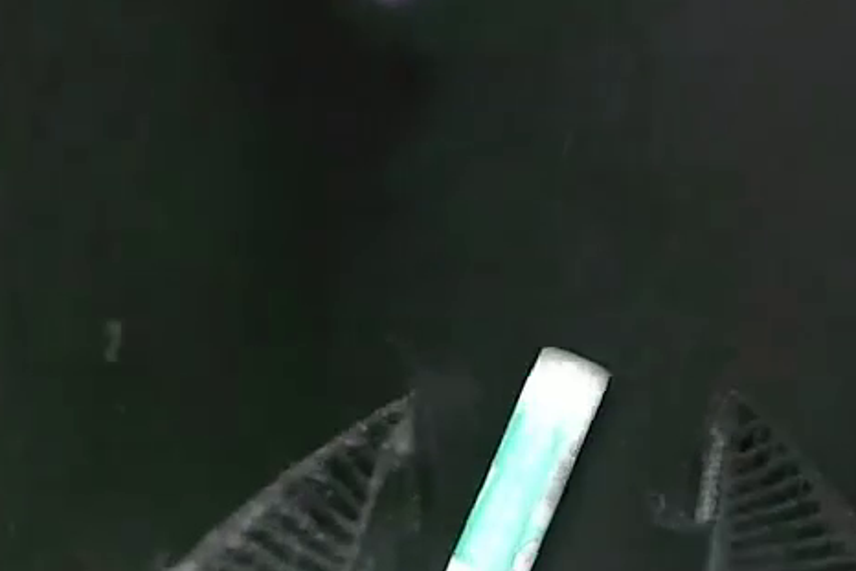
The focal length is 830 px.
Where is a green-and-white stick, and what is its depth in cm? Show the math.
Location: (511, 509)
Edges: (475, 502), (546, 531)
Apparent size = sqrt((546 - 475)**2 + (531 - 502)**2) = 77 px
Real size ~ 2.1 cm
Distance = focal length * real size / apparent size = 830 * 2.1 / 77 = 22.6 cm
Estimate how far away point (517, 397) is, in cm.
23.1
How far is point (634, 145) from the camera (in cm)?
24.5
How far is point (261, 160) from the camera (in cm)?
23.6
